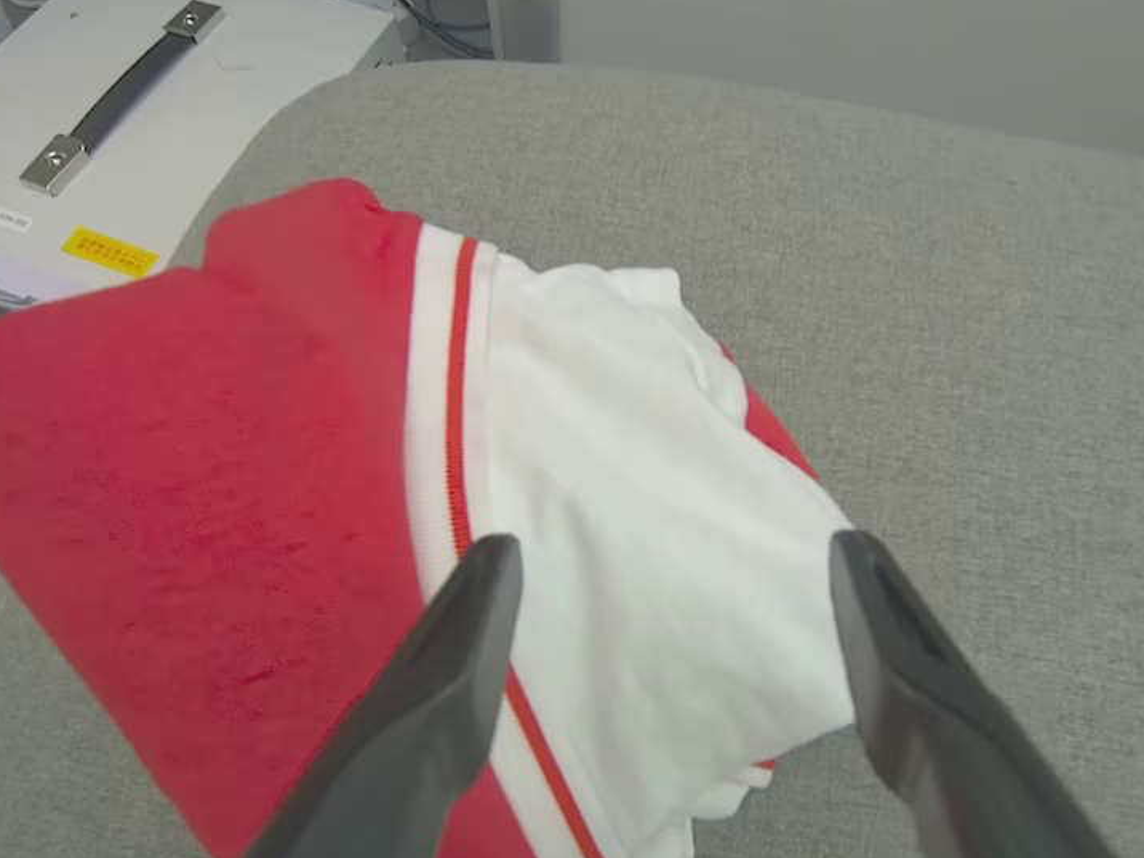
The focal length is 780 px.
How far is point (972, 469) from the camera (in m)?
0.232
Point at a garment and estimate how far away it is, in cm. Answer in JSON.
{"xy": [244, 437], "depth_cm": 13.5}
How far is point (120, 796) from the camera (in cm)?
19.7
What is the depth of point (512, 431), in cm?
16.3
